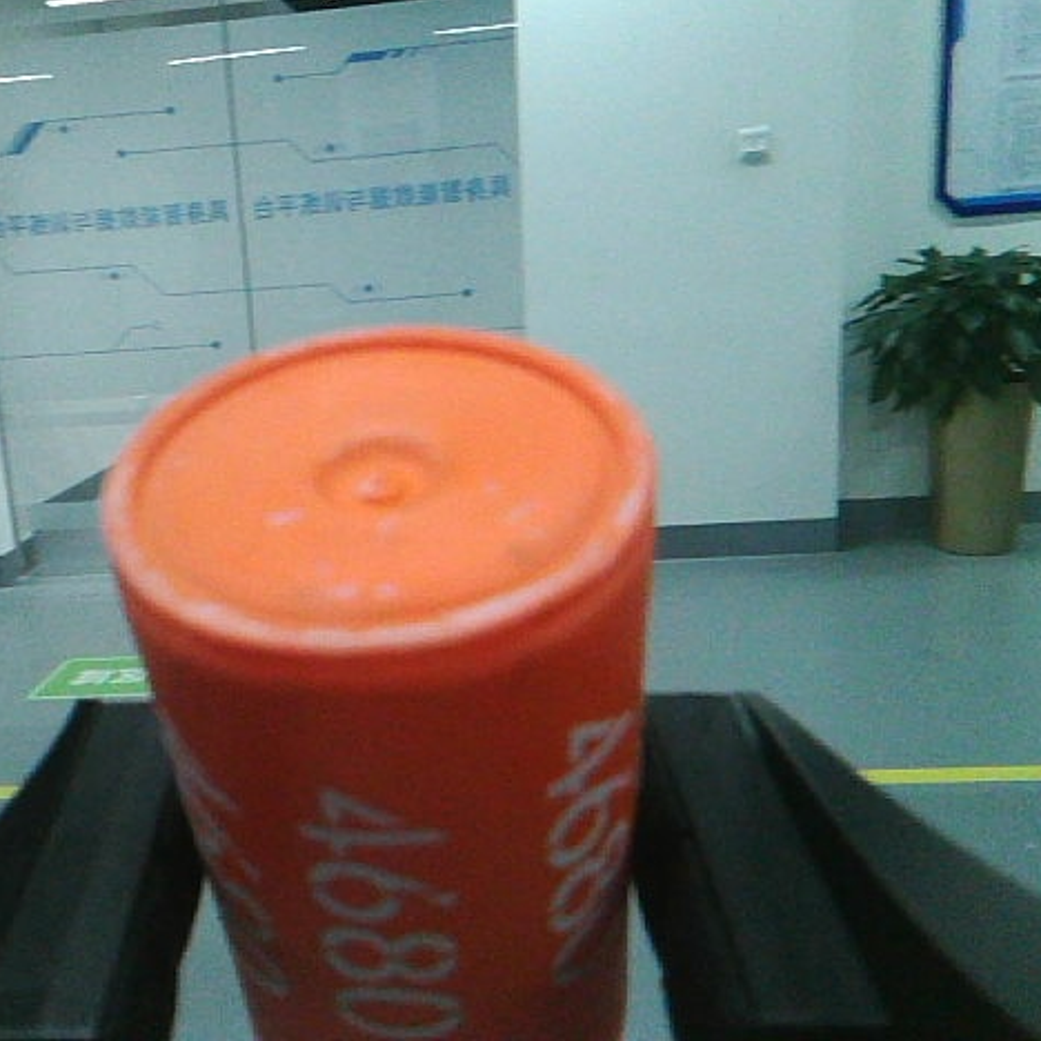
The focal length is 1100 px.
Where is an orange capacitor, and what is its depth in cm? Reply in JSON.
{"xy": [385, 643], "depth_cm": 7.5}
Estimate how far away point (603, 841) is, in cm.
8.9
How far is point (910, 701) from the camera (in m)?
2.301
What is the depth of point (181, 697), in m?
0.082
